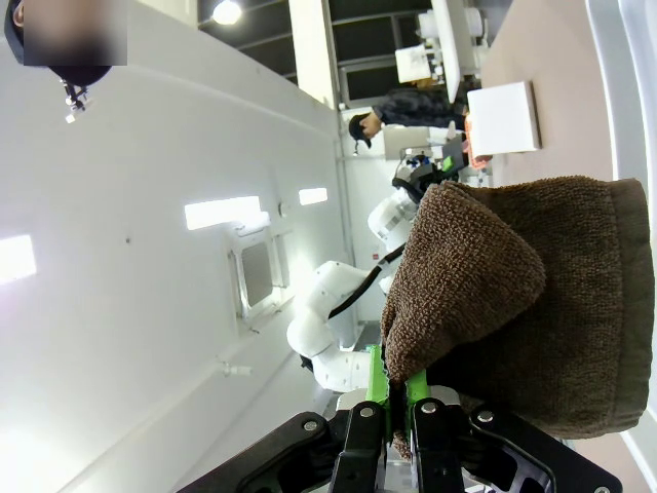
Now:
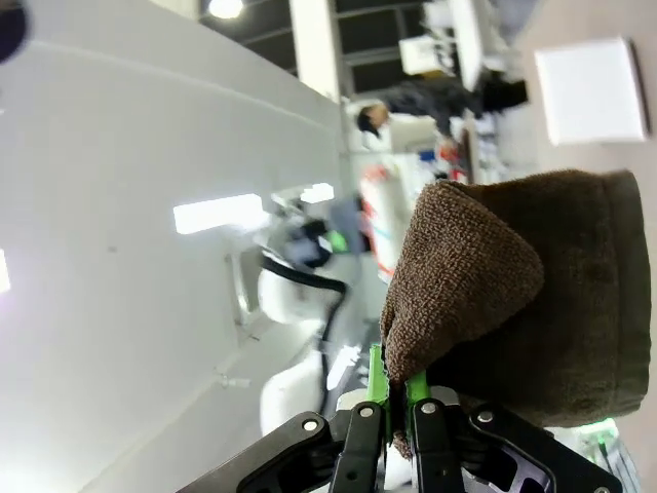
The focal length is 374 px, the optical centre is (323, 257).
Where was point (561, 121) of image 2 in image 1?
[481, 138]
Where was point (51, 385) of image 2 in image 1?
[70, 366]
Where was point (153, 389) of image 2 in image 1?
[161, 373]
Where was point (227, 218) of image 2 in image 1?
[229, 217]
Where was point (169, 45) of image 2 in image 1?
[178, 55]
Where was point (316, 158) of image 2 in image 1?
[312, 161]
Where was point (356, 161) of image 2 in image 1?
[351, 166]
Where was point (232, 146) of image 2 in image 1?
[234, 150]
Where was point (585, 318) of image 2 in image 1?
on the gripper
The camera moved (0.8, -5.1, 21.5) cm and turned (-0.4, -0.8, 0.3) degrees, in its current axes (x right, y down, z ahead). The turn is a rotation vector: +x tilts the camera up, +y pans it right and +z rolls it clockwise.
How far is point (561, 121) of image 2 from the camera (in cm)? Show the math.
Match in image 1: (481, 138)
Lens distortion: too large to triangulate
Depth ≈ 32.2 cm
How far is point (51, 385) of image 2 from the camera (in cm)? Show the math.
Match in image 1: (70, 366)
Lens distortion: too large to triangulate
Depth ≈ 132.7 cm
